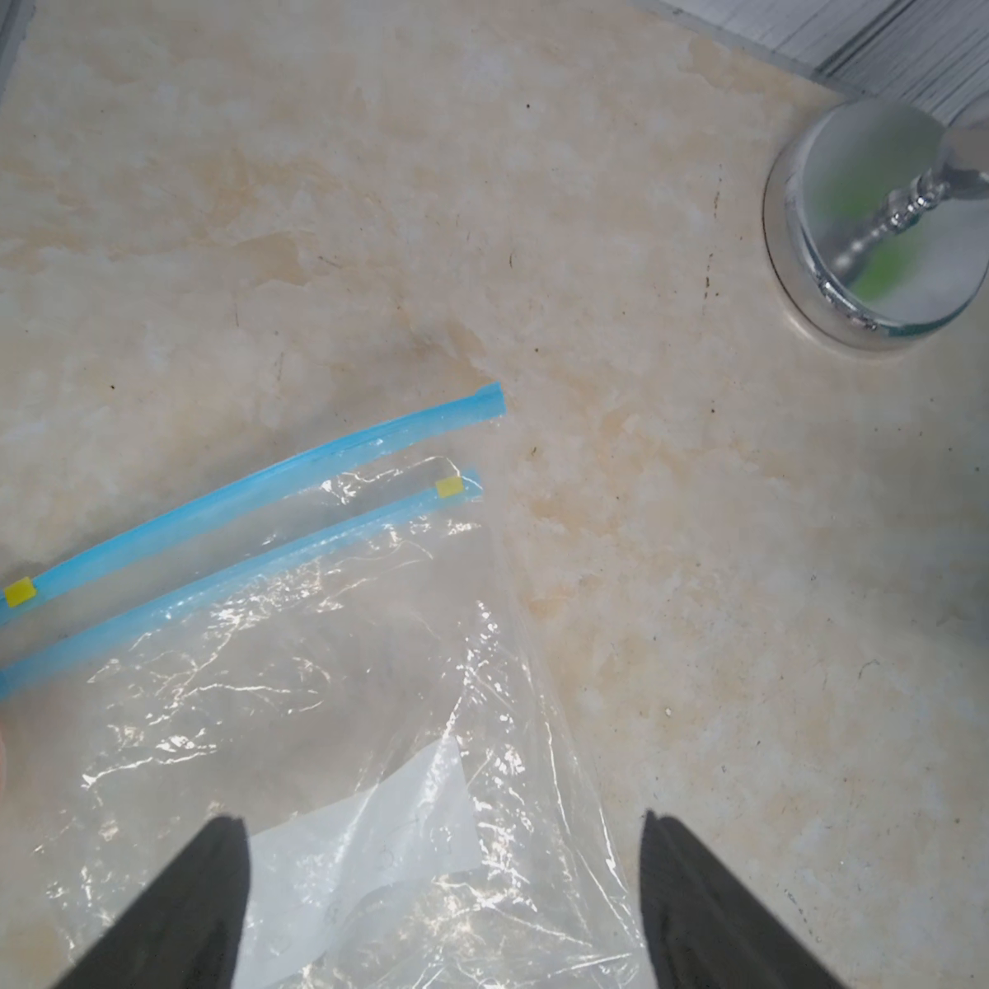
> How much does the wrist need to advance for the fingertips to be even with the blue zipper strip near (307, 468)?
Around 199mm forward.
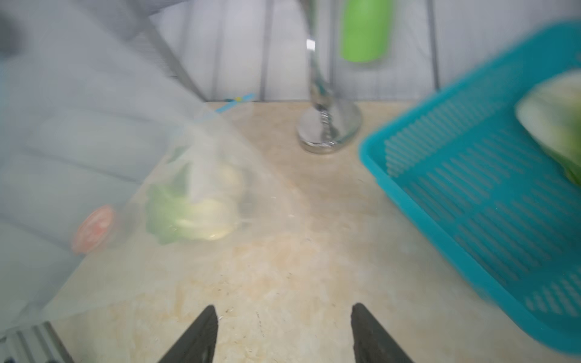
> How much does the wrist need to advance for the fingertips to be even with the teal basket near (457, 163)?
Around 251mm forward.
